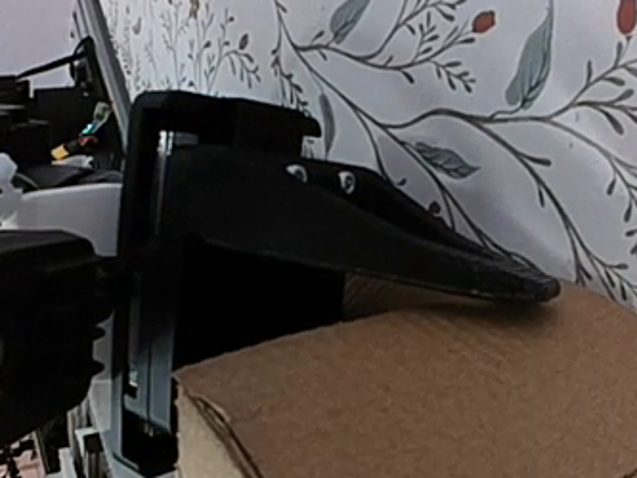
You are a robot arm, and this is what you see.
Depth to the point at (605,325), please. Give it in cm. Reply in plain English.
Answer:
In camera coordinates, the point at (605,325) has a depth of 13.1 centimetres.
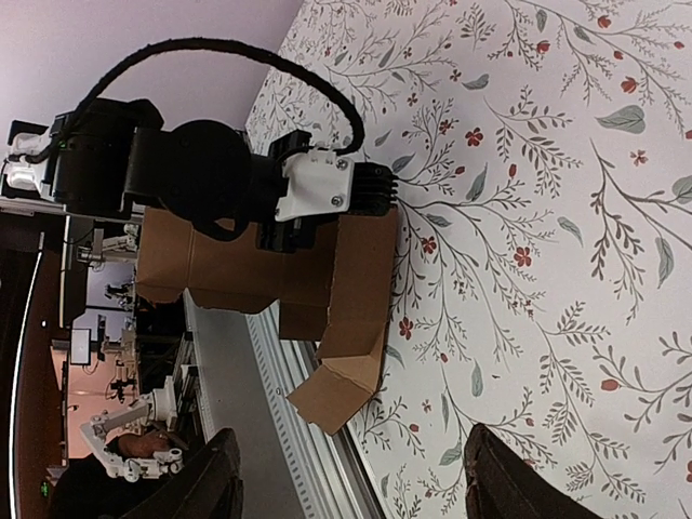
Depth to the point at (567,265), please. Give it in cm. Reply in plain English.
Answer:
In camera coordinates, the point at (567,265) has a depth of 20.2 centimetres.
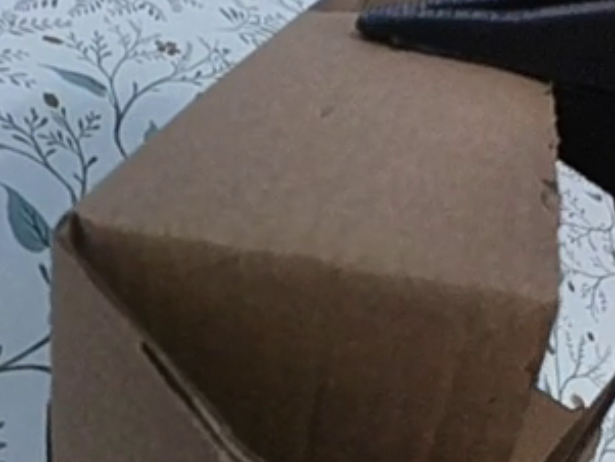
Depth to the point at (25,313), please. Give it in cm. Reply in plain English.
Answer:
In camera coordinates, the point at (25,313) has a depth of 19.4 centimetres.
